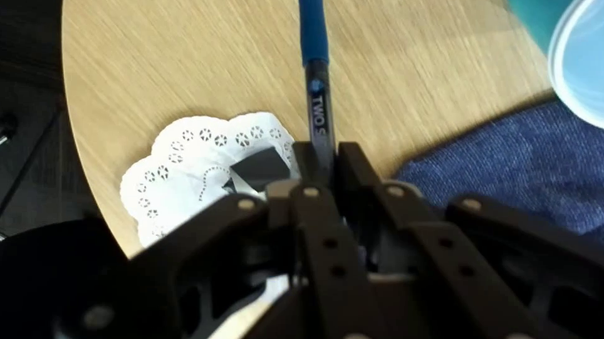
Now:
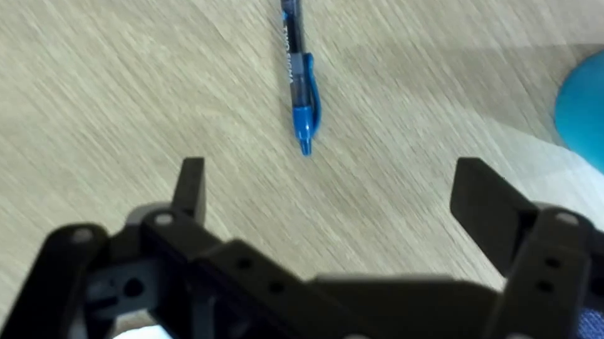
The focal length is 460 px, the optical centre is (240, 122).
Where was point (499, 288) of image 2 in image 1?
[446, 114]
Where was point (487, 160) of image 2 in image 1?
[453, 17]
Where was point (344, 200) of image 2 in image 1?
[345, 38]
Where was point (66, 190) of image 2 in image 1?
[148, 11]
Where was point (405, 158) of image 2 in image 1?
[393, 10]
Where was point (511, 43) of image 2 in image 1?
out of view
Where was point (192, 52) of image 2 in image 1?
out of view
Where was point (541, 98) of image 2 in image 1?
out of view
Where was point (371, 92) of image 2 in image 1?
out of view
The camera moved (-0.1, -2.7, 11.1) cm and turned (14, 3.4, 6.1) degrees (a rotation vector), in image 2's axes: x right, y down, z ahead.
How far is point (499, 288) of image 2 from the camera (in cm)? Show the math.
In image 1: (446, 114)
Lens distortion: small
With the camera's turn undone = (446, 114) rotated by (-14, -3.4, -6.1) degrees = (422, 206)
Shift in y = 206 - 288 = -82 px
Pixels from centre = 206 - 122 = 84 px
Depth = (focal length * move down - pixels from centre * move ahead) / shift = (460 * (-2.7) - 84 * 11.1) / (-82) = (-1242 - 932.4) / (-82) = -2174.4 / (-82) = 26.5 cm
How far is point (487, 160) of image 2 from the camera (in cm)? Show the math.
In image 1: (453, 17)
Lens distortion: small
With the camera's turn undone = (453, 17) rotated by (-14, -3.4, -6.1) degrees = (409, 113)
Shift in x = 409 - 487 = -78 px
Pixels from centre = 409 - 240 = 169 px
Depth = (focal length * move right - pixels from centre * move ahead) / shift = (460 * (-0.1) - 169 * 11.1) / (-78) = (-46 - 1875.9) / (-78) = -1921.9 / (-78) = 24.6 cm
